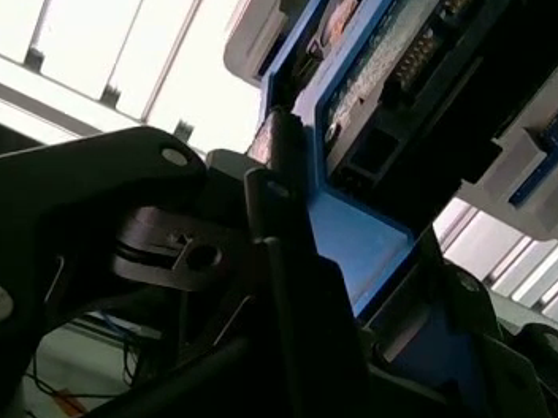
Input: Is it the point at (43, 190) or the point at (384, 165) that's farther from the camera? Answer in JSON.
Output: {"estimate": "point at (384, 165)"}
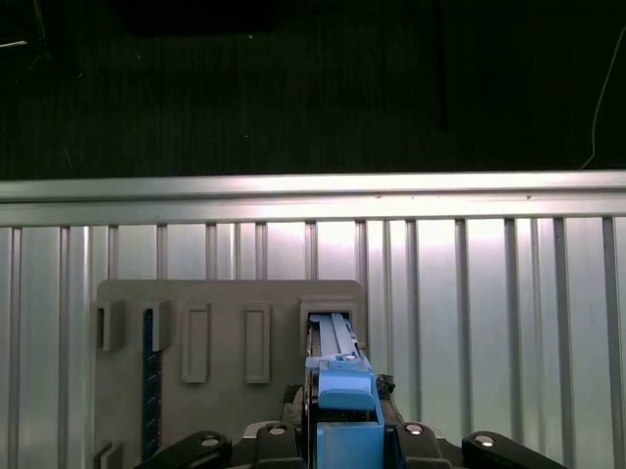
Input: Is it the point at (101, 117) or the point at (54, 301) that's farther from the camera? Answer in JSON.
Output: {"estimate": "point at (101, 117)"}
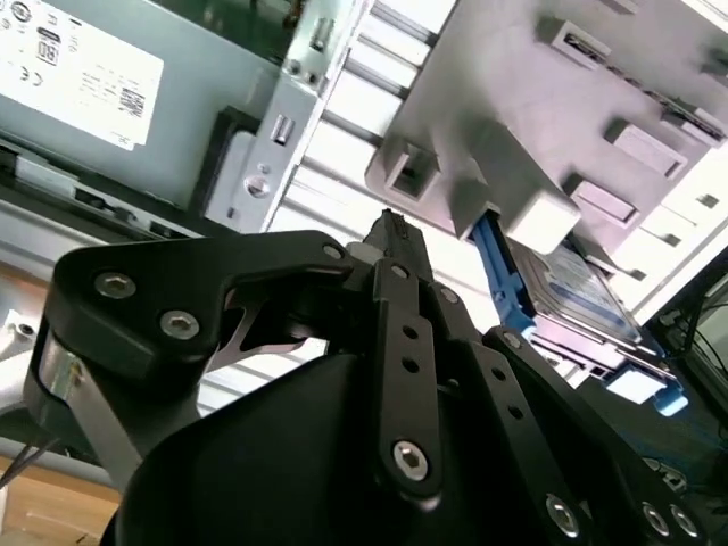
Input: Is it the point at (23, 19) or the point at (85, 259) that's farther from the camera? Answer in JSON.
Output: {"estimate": "point at (23, 19)"}
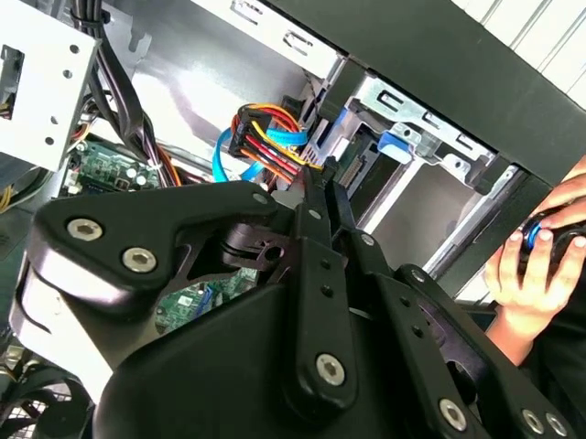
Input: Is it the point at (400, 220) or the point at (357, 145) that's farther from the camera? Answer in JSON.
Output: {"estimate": "point at (400, 220)"}
